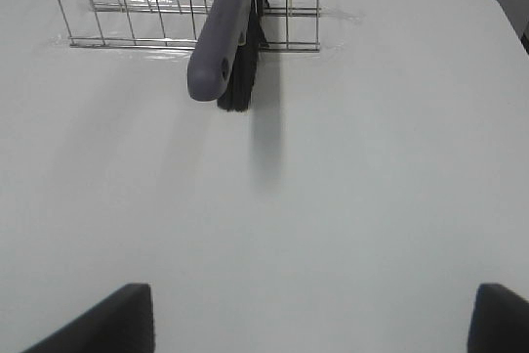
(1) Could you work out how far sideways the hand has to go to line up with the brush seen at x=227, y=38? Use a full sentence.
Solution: The lateral move that lines the hand up with the brush seen at x=227, y=38 is 6.0cm left.
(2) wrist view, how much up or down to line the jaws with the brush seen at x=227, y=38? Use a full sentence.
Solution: In the wrist view, the vertical jog that puts the tool tip in line with the brush seen at x=227, y=38 is 4.7cm up.
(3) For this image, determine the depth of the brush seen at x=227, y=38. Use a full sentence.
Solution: In this image, the depth of the brush seen at x=227, y=38 is roughly 38.5cm.
